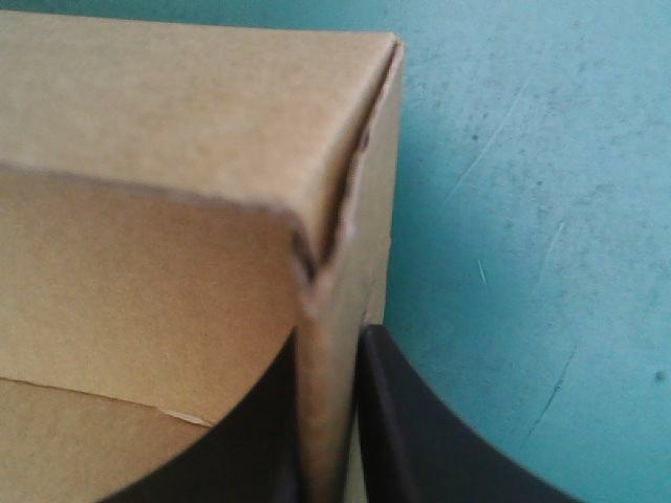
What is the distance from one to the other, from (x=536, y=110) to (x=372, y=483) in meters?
0.157

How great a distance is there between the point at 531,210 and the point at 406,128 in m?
0.059

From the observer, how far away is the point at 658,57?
0.630 ft

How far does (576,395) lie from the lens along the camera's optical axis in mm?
206

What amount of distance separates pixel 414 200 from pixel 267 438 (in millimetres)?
152

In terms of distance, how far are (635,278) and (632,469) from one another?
7.5cm

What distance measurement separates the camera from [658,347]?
0.651 ft

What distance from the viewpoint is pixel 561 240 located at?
8.01 inches

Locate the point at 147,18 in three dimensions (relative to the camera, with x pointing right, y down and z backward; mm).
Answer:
(-84, -94, -235)

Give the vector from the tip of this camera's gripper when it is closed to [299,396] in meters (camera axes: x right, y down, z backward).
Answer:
(-0.007, -0.004, 0.035)

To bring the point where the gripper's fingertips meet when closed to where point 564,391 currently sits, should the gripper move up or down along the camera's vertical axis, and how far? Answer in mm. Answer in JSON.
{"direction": "down", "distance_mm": 33}

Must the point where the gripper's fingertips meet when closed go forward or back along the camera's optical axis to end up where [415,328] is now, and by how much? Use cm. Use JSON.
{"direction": "forward", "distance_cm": 9.5}

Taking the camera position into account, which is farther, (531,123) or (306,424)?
(531,123)

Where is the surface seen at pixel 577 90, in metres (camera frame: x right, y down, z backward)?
(0.092, -0.052, -0.199)

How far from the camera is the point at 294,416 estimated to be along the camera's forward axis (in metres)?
0.082

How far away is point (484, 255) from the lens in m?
0.210

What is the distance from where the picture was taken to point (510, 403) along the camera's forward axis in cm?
21.1

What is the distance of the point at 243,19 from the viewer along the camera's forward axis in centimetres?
22.5

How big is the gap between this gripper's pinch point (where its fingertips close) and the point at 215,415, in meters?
0.093

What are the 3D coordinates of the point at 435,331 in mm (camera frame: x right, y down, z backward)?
(42, 43, -216)

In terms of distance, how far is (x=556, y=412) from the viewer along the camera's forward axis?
208 millimetres

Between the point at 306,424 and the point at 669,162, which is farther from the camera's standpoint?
the point at 669,162

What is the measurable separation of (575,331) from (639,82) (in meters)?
0.097

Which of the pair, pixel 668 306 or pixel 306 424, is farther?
pixel 668 306

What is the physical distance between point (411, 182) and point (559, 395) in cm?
10.3
